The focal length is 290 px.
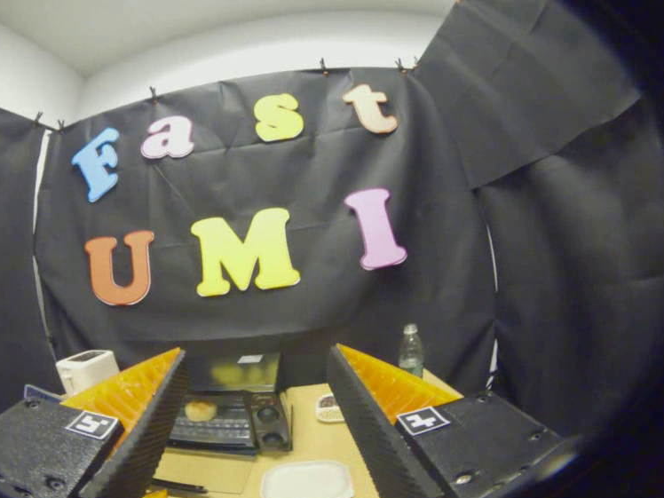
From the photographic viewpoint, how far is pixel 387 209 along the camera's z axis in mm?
1007

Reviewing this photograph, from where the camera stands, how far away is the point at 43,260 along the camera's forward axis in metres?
0.726

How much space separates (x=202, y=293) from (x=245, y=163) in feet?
1.863

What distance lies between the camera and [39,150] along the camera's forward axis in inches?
27.21

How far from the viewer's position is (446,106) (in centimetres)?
103.8

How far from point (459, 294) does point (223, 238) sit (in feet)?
2.918

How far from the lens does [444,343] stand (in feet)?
3.108

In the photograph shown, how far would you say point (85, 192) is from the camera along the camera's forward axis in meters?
0.855

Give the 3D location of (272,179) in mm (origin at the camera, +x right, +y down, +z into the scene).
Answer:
(-208, -288, 997)

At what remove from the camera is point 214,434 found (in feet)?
1.396

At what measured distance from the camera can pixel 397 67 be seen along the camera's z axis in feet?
3.874

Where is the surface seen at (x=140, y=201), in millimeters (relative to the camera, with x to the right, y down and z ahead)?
(-726, -214, 903)

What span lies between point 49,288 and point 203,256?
2.409 ft

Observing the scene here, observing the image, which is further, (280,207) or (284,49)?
(284,49)

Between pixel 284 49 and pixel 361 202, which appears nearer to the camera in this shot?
pixel 361 202

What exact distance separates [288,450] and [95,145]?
145.8 centimetres

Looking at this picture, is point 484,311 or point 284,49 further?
point 284,49
